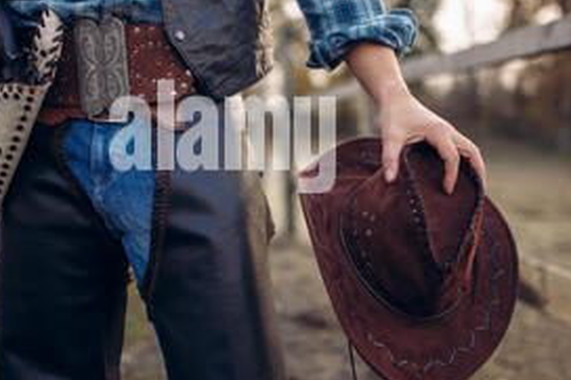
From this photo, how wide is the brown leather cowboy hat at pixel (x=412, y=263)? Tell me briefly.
Somewhere near 31.7cm.

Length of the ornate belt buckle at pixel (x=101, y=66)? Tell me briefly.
close to 12.2cm

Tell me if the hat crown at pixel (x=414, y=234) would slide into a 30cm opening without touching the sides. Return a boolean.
True

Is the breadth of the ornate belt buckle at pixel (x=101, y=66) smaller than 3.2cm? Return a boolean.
False

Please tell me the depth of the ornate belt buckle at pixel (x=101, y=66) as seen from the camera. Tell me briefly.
Approximately 79.6cm.

